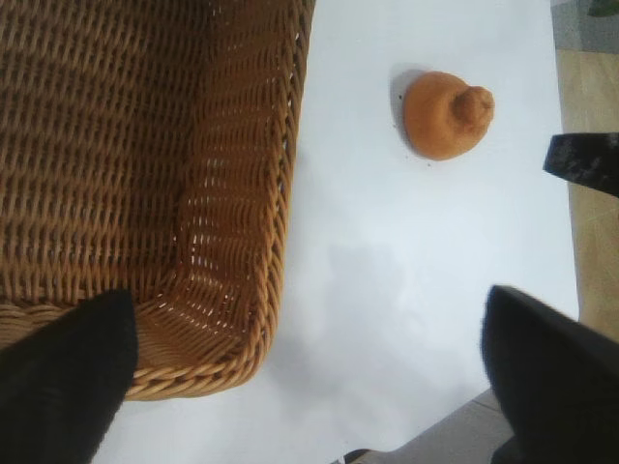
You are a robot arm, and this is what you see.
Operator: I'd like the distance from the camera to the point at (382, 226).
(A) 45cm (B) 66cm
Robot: A
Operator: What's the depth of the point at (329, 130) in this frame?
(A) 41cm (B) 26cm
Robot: A
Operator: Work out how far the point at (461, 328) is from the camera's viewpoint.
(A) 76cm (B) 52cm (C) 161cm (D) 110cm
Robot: B
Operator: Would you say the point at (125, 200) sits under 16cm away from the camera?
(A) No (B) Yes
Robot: A
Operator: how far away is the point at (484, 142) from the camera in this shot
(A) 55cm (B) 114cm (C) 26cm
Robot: A
